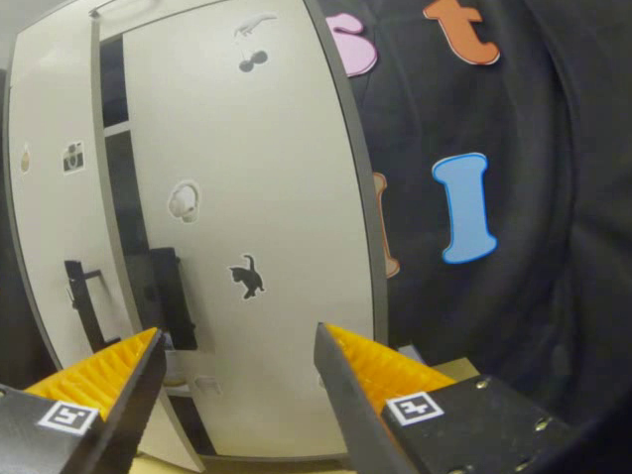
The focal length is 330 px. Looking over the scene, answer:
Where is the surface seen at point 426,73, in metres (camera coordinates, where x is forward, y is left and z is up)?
(0.716, -0.325, 0.467)

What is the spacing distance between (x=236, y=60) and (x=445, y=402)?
0.396m

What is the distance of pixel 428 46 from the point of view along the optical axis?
27.49 inches

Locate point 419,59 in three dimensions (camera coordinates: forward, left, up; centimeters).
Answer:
(71.1, -31.6, 51.9)

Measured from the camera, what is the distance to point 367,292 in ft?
1.180

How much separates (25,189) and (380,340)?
0.524 m

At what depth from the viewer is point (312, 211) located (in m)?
0.347

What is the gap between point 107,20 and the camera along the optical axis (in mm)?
289

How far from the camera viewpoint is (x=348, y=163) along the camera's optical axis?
333 millimetres

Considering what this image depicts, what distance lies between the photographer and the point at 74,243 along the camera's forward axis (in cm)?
29.9

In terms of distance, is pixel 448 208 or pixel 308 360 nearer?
pixel 308 360

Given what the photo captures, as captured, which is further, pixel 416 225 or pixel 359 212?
pixel 416 225

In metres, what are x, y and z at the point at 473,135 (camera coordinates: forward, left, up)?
(0.722, -0.428, 0.273)

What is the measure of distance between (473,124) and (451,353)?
0.716 meters

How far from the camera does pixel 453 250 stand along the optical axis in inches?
30.98

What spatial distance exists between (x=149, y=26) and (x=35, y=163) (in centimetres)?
27.4

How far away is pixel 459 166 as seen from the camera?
2.440 ft

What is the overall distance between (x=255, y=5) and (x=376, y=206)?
12.64 inches

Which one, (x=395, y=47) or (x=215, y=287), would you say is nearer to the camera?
(x=215, y=287)

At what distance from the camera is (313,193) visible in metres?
0.343

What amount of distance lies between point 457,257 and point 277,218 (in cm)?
61.5
